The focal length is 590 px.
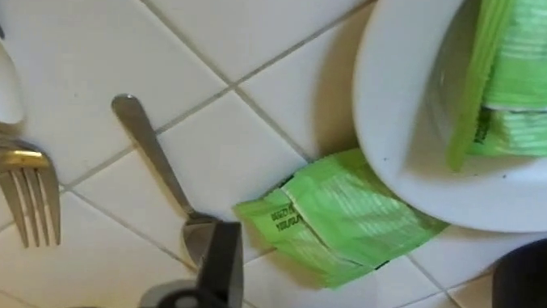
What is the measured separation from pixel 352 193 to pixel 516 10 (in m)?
0.124

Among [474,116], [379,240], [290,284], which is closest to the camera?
[474,116]

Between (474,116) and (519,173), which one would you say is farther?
(519,173)

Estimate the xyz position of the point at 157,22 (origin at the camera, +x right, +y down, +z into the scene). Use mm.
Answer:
(-46, -53, 239)

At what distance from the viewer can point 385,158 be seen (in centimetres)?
26.8

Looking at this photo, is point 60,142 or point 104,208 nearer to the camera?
point 60,142

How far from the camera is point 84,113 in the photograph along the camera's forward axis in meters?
0.274

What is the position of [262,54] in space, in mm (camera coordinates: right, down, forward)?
(-4, -42, 251)

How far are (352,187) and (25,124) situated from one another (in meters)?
0.157

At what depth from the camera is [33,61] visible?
0.825 feet

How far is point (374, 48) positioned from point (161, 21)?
8.5 centimetres

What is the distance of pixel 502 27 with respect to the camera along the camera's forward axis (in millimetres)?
201

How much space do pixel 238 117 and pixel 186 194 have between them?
62 mm

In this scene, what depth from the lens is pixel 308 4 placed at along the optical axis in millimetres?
234

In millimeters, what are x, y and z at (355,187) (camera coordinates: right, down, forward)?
(41, 17, 292)

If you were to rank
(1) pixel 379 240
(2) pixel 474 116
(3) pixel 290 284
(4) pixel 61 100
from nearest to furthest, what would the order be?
(2) pixel 474 116, (4) pixel 61 100, (1) pixel 379 240, (3) pixel 290 284

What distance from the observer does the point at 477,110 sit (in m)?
0.218

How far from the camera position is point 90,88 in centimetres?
26.3

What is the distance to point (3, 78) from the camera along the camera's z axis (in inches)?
9.84

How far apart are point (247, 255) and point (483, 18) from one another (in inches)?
8.07

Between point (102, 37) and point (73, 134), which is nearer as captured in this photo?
point (102, 37)

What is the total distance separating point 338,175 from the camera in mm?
290

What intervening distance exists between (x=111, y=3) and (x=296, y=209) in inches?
5.30
